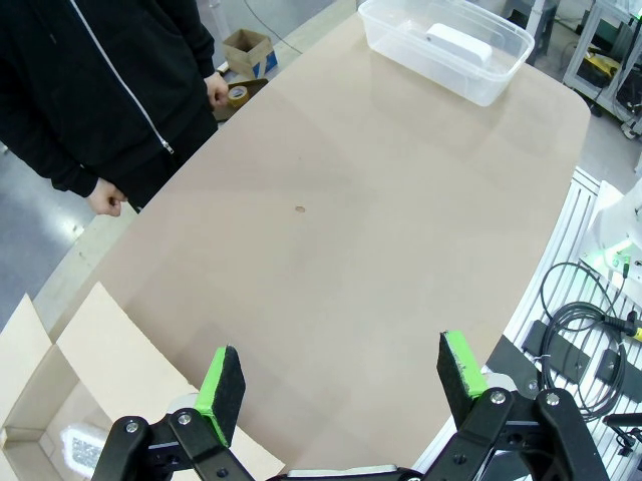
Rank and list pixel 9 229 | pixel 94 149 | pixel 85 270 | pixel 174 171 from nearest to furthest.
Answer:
pixel 94 149 → pixel 174 171 → pixel 85 270 → pixel 9 229

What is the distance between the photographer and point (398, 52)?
63.6cm

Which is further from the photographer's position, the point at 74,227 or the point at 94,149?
the point at 74,227

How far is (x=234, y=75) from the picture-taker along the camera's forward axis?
2.020 meters

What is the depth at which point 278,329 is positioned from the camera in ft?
1.639

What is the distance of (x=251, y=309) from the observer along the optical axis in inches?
20.25

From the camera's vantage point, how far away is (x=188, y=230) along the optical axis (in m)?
0.575

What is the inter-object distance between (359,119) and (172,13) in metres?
0.437

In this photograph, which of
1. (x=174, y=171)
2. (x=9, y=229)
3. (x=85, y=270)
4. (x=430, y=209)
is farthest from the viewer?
(x=9, y=229)

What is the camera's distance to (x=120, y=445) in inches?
2.93

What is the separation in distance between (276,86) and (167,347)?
527 millimetres

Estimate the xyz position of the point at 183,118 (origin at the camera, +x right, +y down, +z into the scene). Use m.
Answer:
(-0.286, -0.263, 0.693)

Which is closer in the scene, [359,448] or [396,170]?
[359,448]

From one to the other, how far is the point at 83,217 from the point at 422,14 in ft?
6.274

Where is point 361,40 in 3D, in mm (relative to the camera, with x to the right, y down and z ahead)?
(94, -452, 715)

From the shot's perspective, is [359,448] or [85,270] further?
[85,270]

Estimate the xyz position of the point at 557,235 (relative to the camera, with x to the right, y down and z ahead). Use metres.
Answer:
(0.500, -0.017, 0.649)

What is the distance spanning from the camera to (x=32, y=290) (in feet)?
5.196

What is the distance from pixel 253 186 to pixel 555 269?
0.605 meters

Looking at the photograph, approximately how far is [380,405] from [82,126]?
0.675 m

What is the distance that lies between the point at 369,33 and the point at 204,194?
45.3cm

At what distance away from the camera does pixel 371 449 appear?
42.4 cm

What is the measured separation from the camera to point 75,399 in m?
0.476
